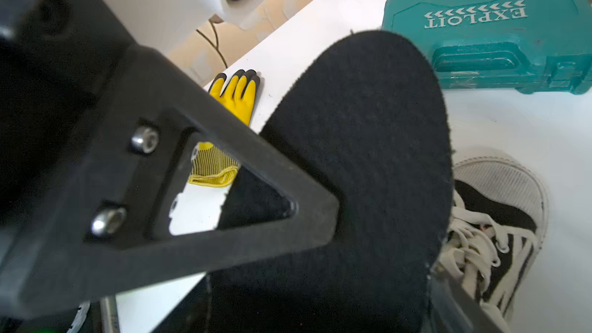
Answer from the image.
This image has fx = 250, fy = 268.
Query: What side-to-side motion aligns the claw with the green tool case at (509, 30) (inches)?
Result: 9.1 to the right
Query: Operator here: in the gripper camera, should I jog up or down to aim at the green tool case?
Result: up
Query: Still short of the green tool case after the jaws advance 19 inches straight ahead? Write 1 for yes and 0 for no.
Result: 0
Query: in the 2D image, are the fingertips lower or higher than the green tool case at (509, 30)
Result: lower
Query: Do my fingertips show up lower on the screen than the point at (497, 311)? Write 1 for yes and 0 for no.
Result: 0
